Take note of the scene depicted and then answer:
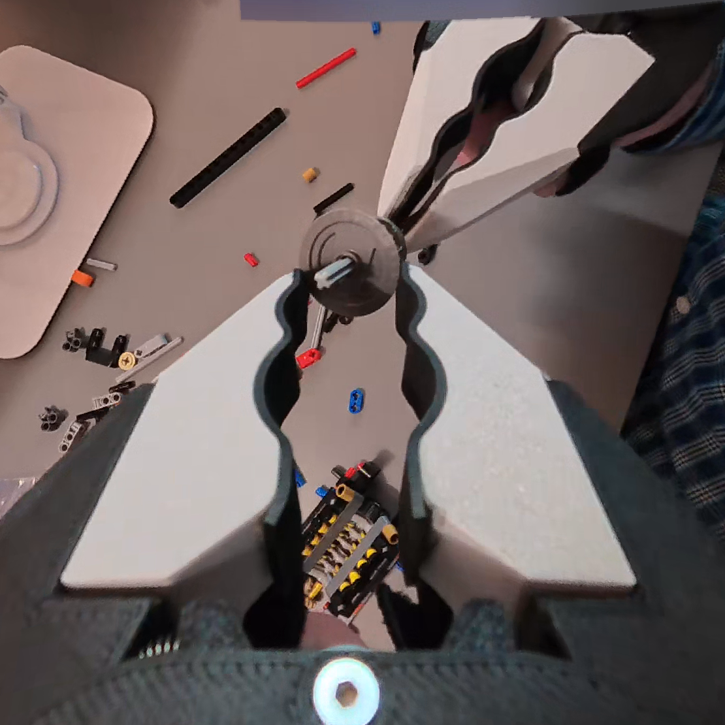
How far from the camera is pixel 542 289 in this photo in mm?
326

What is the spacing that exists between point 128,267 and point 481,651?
1.253 ft

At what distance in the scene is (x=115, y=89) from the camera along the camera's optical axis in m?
0.389

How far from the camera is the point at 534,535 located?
2.75 inches

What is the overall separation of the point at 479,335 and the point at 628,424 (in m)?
0.273

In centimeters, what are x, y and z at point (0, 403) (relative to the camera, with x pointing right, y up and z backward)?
(-26.7, -2.9, -38.5)

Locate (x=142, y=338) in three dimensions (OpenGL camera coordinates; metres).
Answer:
(-0.156, 0.018, -0.371)

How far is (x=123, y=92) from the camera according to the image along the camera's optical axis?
0.388 metres

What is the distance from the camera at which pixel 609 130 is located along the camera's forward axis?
0.525 feet

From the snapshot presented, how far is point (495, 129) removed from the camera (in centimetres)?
16.0

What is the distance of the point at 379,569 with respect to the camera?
29.9 centimetres

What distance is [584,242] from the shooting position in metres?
0.324

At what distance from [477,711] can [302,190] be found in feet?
1.144

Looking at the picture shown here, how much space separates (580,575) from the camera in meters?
0.066

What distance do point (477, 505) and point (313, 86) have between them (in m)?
0.368

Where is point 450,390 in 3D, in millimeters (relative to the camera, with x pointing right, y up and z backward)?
(15, -4, -93)
